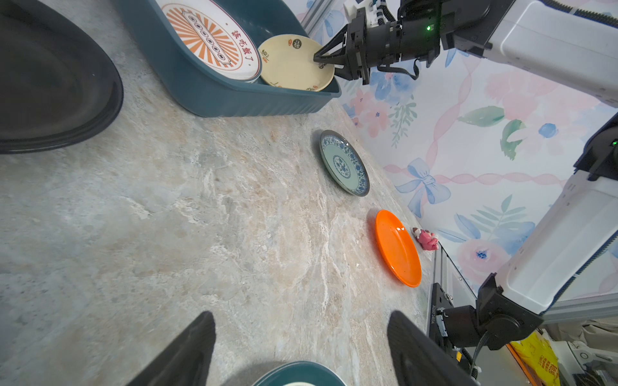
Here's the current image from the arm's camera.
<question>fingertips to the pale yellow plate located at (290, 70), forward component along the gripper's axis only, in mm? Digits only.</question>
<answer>412</answer>
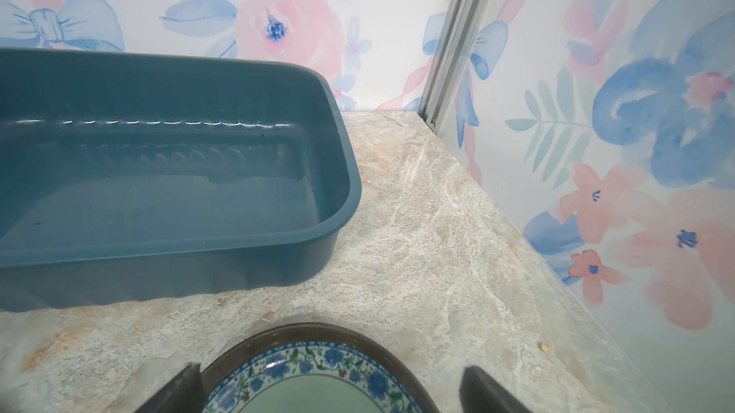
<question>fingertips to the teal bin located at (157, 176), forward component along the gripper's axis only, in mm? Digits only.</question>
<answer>195</answer>
